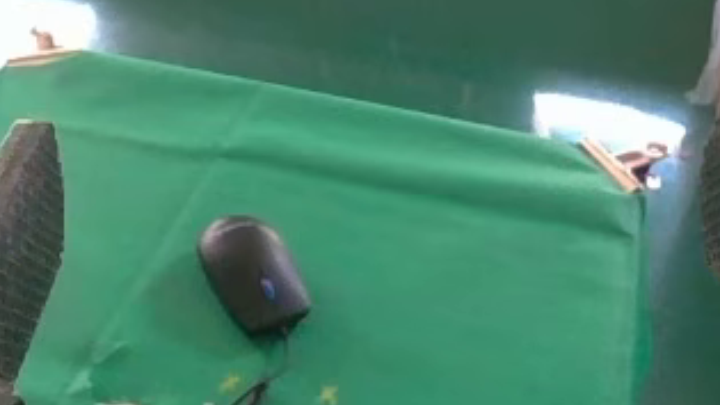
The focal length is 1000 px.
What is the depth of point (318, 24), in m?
2.480
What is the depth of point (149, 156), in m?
0.828
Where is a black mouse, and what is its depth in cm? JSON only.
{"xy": [250, 266], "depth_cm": 69.2}
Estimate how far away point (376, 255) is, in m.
0.743
